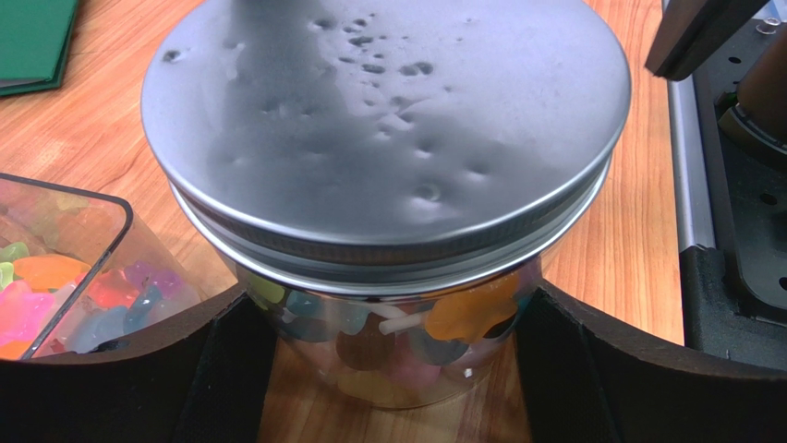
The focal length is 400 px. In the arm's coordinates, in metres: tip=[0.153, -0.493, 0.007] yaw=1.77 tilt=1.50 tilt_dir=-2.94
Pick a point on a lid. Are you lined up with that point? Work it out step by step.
Lid: pixel (381, 133)
Going straight down, the gripper lands at: (397, 274)
Offset right in the picture ~ 0.002 m
Offset up in the picture ~ -0.028 m (measured in the arm's xy plane; from this camera angle, the point appears above the landing spot)
Picture right, in the arm's axes = (cos(yaw), sin(yaw)) = (cos(1.77), sin(1.77)) = (-0.198, 0.980)
Picture up, in the arm's axes = (-sin(yaw), cos(yaw)) = (-0.980, -0.198)
Move = offset right * picture right + offset up * picture up = 0.002 * (-0.198, 0.980) + (-0.028) * (-0.980, -0.198) = (0.027, 0.008) m
New position = tip + move = (0.153, -0.493) + (0.027, 0.008) = (0.180, -0.485) m
Length of the move = sqrt(0.027**2 + 0.008**2) = 0.028 m
Lined up (within 0.02 m)? 0.028 >= 0.02, so no
